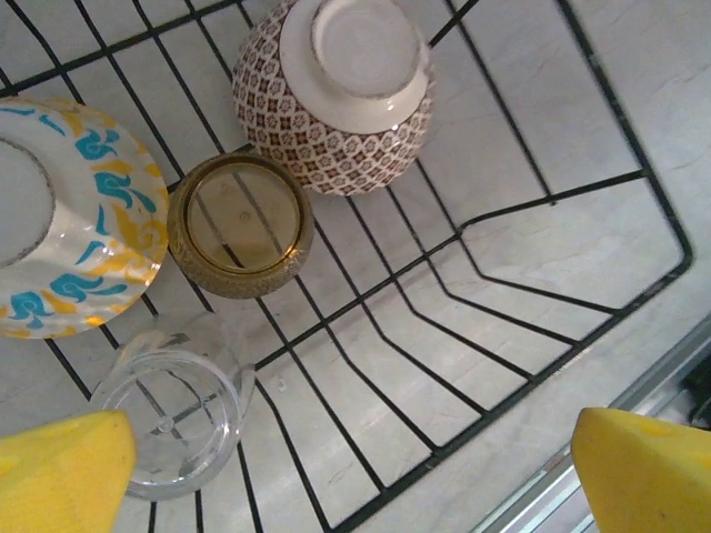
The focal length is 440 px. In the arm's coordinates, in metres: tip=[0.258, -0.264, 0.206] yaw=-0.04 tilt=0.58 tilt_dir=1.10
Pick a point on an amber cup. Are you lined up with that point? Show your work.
Amber cup: pixel (239, 225)
Spot straight below the gripper: (273, 344)
Offset right in the image ~ -0.022 m
Offset up in the image ~ 0.056 m
Image right, in the arm's axes = (cos(yaw), sin(yaw)) = (cos(-0.04), sin(-0.04)) = (0.999, -0.040)
Image up, in the arm's axes = (-sin(yaw), cos(yaw)) = (0.040, 0.999)
Move = offset right * image right + offset up * image up = -0.022 * (0.999, -0.040) + 0.056 * (0.040, 0.999) = (-0.020, 0.057) m
New position = tip + move = (0.258, -0.264) + (-0.020, 0.057) = (0.238, -0.207) m
Distance to move = sqrt((-0.020)**2 + 0.057**2) = 0.060 m
Lined up (within 0.02 m)? 0.060 >= 0.02, so no
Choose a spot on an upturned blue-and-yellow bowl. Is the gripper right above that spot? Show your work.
Upturned blue-and-yellow bowl: pixel (68, 217)
Spot straight below the gripper: (273, 344)
Offset right in the image ~ -0.090 m
Offset up in the image ~ 0.061 m
Image right, in the arm's axes = (cos(yaw), sin(yaw)) = (cos(-0.04), sin(-0.04)) = (0.999, -0.040)
Image up, in the arm's axes = (-sin(yaw), cos(yaw)) = (0.040, 0.999)
Move = offset right * image right + offset up * image up = -0.090 * (0.999, -0.040) + 0.061 * (0.040, 0.999) = (-0.087, 0.065) m
New position = tip + move = (0.258, -0.264) + (-0.087, 0.065) = (0.171, -0.199) m
Distance to move = sqrt((-0.087)**2 + 0.065**2) = 0.109 m
Lined up (within 0.02 m)? 0.109 >= 0.02, so no
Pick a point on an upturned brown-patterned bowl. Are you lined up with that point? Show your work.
Upturned brown-patterned bowl: pixel (333, 94)
Spot straight below the gripper: (273, 344)
Offset right in the image ~ 0.019 m
Offset up in the image ~ 0.120 m
Image right, in the arm's axes = (cos(yaw), sin(yaw)) = (cos(-0.04), sin(-0.04)) = (0.999, -0.040)
Image up, in the arm's axes = (-sin(yaw), cos(yaw)) = (0.040, 0.999)
Move = offset right * image right + offset up * image up = 0.019 * (0.999, -0.040) + 0.120 * (0.040, 0.999) = (0.024, 0.119) m
New position = tip + move = (0.258, -0.264) + (0.024, 0.119) = (0.282, -0.145) m
Distance to move = sqrt(0.024**2 + 0.119**2) = 0.121 m
Lined up (within 0.02 m)? 0.121 >= 0.02, so no
